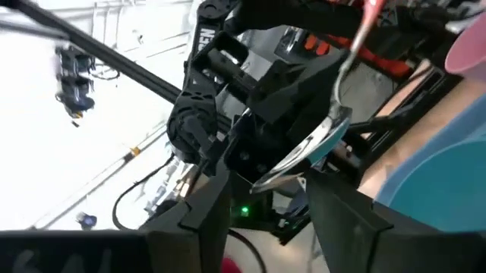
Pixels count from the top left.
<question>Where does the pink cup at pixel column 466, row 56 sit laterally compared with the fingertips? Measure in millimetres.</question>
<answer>right: 240</answer>
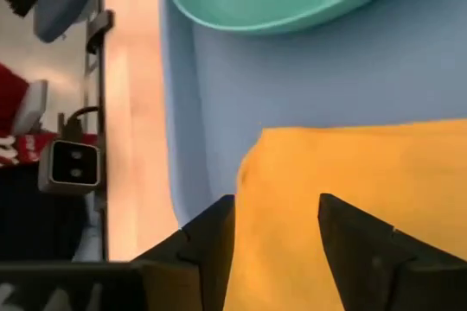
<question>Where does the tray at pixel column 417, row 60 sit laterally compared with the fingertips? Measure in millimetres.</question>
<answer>right: 73</answer>
